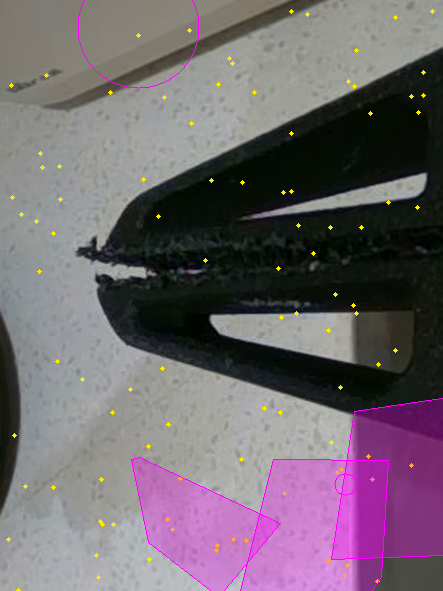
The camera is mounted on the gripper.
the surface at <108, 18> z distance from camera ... 41.9 centimetres
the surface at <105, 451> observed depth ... 45.9 centimetres
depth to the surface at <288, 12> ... 44.2 centimetres
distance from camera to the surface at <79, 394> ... 47.6 centimetres
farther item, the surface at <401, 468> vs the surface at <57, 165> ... the surface at <57, 165>
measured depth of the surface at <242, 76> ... 45.0 centimetres
